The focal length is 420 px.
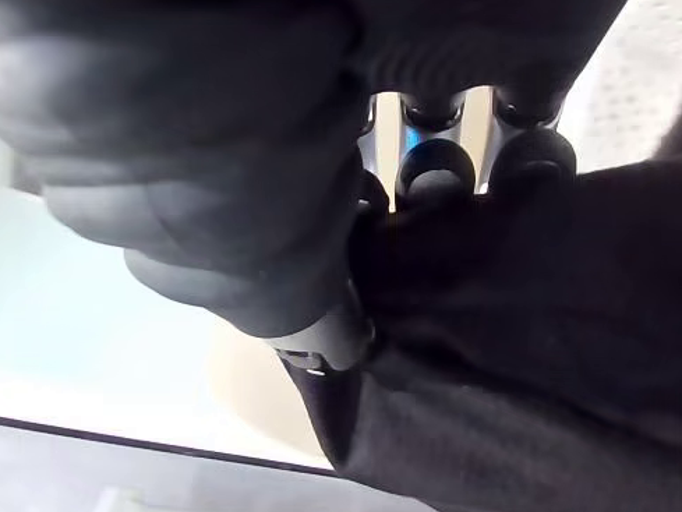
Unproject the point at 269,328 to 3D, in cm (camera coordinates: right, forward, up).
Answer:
(-1.4, 8.2, -1.4)

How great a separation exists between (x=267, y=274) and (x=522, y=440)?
0.072m

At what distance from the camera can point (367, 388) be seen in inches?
4.19

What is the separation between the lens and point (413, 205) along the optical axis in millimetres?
114

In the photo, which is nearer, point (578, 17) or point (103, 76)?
point (103, 76)

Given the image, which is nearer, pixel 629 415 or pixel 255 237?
pixel 255 237

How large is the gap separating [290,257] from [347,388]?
51mm

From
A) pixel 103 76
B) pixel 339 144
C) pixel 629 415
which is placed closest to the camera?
pixel 103 76

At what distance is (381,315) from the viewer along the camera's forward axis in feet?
0.341

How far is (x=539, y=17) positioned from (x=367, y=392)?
0.278 ft

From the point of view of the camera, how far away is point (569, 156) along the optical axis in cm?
10.4

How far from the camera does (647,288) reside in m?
0.091

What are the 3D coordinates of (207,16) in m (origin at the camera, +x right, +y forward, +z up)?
(-0.012, 0.041, 0.022)

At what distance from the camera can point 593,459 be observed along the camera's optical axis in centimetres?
9.0

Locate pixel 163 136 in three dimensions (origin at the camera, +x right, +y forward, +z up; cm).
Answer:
(-1.9, 4.7, 1.2)

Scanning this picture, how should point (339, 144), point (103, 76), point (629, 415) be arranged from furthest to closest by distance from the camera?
point (629, 415) → point (339, 144) → point (103, 76)

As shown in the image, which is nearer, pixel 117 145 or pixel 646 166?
pixel 117 145

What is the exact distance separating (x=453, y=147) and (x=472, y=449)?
0.253ft

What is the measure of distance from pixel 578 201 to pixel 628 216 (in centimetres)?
1.1

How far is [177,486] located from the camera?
53.6 cm

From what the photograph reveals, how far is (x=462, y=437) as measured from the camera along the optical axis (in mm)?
98

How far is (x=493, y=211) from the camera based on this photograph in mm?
104
